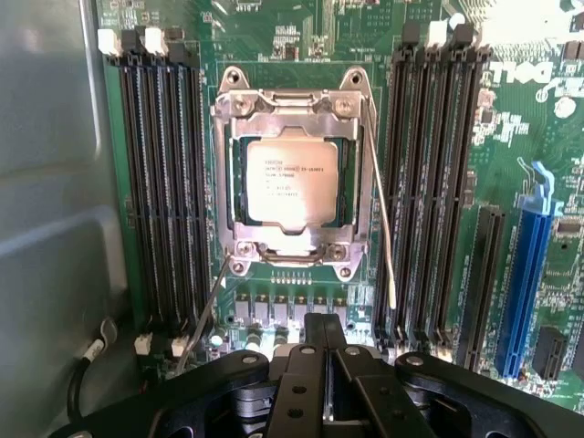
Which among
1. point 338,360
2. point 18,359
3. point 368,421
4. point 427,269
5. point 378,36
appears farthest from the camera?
point 427,269

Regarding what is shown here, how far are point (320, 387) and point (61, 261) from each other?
0.417 ft

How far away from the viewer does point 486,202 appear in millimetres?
172

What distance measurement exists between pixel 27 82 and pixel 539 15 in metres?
0.20

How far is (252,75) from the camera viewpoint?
0.539ft

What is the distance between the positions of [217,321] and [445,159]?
0.14m

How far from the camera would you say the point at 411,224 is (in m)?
0.17

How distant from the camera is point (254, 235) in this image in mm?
177

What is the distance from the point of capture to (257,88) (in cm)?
16.5

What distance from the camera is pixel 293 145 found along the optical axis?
164 mm

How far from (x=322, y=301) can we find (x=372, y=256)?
0.116 feet

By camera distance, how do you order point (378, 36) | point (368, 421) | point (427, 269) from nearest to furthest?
point (368, 421)
point (378, 36)
point (427, 269)

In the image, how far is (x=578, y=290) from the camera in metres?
0.18

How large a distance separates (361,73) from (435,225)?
7.9 centimetres

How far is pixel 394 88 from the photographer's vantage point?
158mm

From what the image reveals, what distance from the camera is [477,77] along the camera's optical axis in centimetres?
15.3

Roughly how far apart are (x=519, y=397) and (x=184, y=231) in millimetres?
152

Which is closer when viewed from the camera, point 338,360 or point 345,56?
point 338,360

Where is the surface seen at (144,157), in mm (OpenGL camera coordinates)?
(-72, 32, -174)

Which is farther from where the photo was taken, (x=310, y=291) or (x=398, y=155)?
(x=310, y=291)

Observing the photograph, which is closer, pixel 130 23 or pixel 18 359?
pixel 18 359

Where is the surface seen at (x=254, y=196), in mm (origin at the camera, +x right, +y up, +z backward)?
(-18, 13, -171)

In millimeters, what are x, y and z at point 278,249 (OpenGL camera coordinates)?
(-6, -13, -180)
